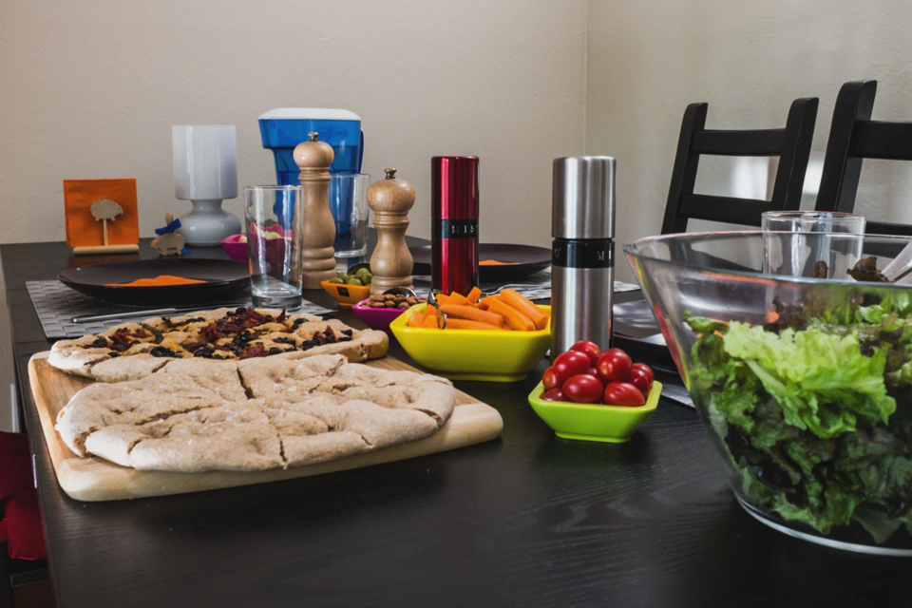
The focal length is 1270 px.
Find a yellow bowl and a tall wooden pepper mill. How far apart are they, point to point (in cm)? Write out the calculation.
Yellow bowl: at (473, 351), depth ≈ 122.4 cm
Tall wooden pepper mill: at (316, 211), depth ≈ 169.1 cm
Difference in the image plane ≈ 26.4 cm
Depth difference = 169.1 - 122.4 = 46.7 cm
Total distance = sqrt(difference in the image plane^2 + depth difference^2) = sqrt(26.4^2 + 46.7^2) = 53.6 cm
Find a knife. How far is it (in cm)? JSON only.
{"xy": [150, 312], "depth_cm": 154.0}
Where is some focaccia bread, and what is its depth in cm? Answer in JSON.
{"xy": [254, 414], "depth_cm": 108.8}
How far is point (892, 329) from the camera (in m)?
0.907
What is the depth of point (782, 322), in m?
0.931
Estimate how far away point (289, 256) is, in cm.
156.6
